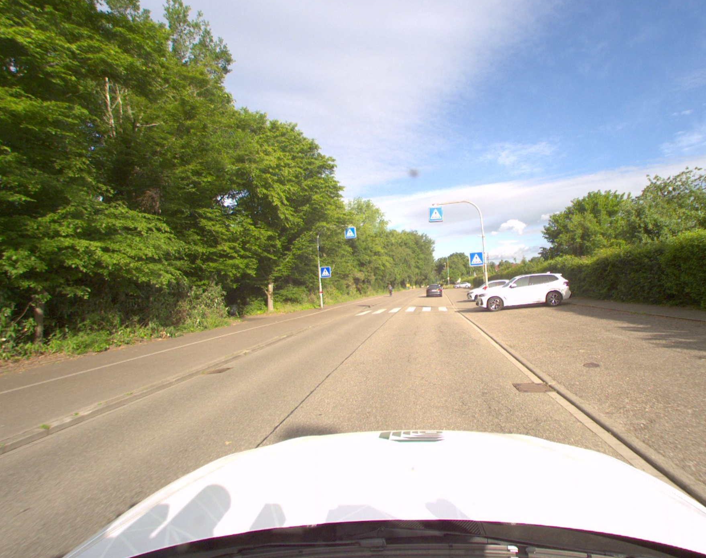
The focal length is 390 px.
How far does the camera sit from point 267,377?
7.82m

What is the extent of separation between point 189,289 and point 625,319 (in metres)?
17.9

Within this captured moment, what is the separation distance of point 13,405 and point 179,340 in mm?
8022

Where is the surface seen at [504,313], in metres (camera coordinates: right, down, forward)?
(7.03, 1.59, 17.11)

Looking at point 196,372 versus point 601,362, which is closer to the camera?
point 601,362

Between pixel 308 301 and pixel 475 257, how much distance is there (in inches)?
579

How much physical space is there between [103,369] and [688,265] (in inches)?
655

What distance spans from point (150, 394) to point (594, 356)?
321 inches

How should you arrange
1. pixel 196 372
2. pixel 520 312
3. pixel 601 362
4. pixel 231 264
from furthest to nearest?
1. pixel 231 264
2. pixel 520 312
3. pixel 196 372
4. pixel 601 362

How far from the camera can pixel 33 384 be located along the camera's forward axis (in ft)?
28.6

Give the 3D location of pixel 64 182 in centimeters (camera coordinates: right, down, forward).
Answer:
(-638, -214, 981)

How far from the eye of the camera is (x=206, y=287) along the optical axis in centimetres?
2248

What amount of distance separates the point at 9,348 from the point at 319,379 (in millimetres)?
8174

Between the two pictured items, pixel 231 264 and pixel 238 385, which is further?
pixel 231 264

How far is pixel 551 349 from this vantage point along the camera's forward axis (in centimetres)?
803

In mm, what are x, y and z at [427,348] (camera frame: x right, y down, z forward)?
(1927, 1702, 9534)

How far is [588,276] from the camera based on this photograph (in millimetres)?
18914

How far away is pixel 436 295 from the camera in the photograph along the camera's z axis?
42850 mm

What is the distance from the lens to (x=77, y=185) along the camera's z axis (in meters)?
11.3

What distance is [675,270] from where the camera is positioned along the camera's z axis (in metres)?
11.8

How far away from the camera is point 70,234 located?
9.93m

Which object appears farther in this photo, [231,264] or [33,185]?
[231,264]

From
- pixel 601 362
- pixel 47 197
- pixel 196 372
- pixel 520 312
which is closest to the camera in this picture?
pixel 601 362
